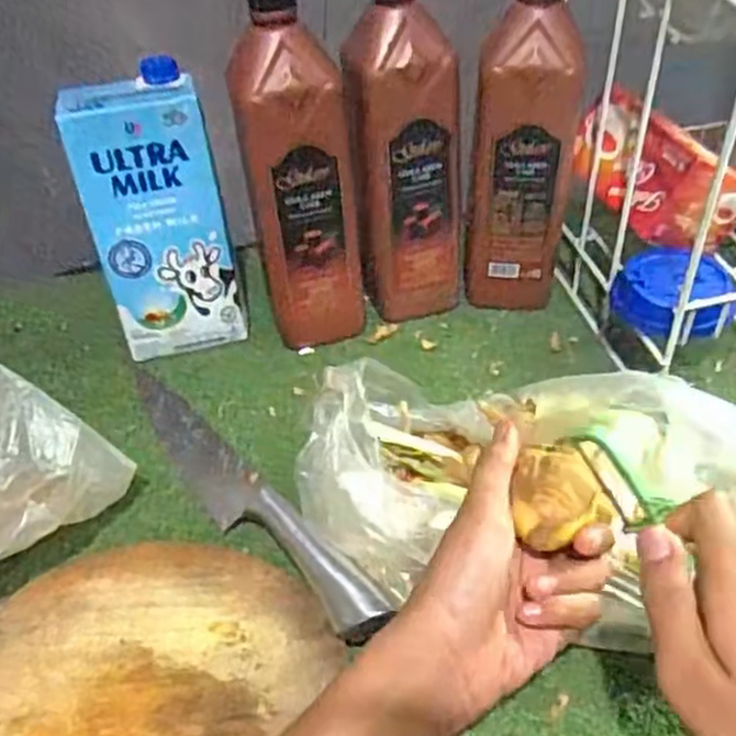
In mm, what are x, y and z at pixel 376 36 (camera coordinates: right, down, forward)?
(6, -215, 534)

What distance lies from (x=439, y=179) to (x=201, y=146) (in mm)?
171

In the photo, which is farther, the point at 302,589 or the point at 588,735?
the point at 302,589

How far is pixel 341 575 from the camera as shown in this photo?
17.10 inches

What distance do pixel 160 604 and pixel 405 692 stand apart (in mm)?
183

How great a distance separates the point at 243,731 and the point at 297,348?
316 millimetres

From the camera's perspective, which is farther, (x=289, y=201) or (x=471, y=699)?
(x=289, y=201)

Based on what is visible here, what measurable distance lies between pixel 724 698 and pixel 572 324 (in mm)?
397

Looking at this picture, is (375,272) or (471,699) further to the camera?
(375,272)

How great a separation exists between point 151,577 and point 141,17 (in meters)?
0.919

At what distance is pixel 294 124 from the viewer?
52.5 cm

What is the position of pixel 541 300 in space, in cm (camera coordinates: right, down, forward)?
(14.5, -5.6, 66.5)

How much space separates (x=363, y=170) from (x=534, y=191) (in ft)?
0.429

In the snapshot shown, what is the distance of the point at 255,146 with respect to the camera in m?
0.539

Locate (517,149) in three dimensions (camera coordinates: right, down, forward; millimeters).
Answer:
(107, -154, 571)

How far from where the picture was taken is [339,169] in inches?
21.91

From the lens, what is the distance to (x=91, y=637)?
43.1cm

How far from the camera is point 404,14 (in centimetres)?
53.5

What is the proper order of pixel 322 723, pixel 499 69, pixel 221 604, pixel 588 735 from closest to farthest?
pixel 322 723 < pixel 588 735 < pixel 221 604 < pixel 499 69

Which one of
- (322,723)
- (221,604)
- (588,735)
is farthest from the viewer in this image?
(221,604)

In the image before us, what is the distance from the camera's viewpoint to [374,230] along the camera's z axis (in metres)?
0.608

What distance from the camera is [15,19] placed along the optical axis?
108.3 cm

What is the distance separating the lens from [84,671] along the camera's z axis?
0.417 m
